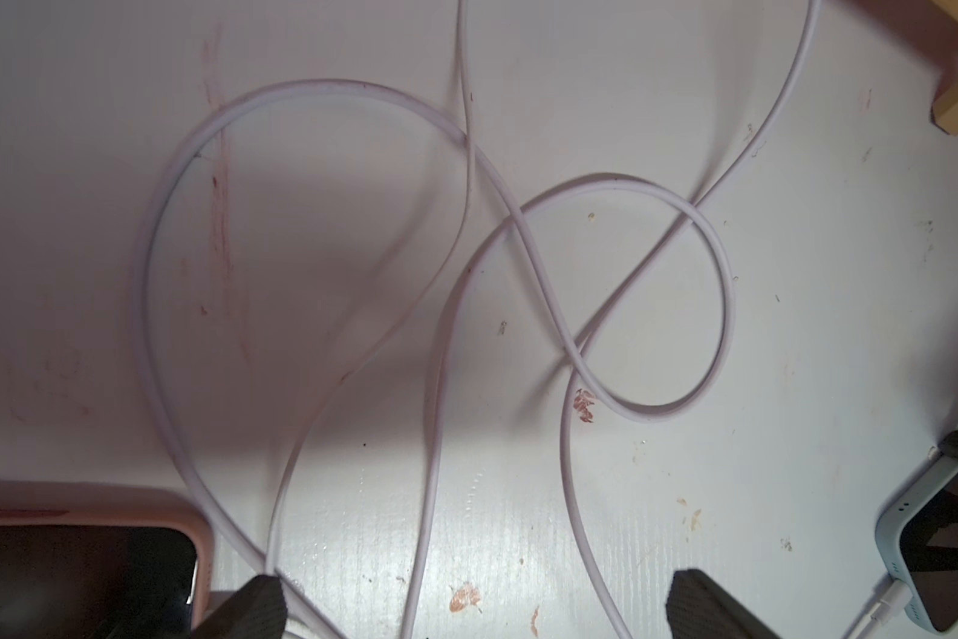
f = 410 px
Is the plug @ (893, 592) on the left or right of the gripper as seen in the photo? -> right
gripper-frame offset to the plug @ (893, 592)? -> 23.0 cm to the right, 12.0 cm down, 8.3 cm forward.
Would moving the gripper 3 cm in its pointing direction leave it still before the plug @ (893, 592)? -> Yes.
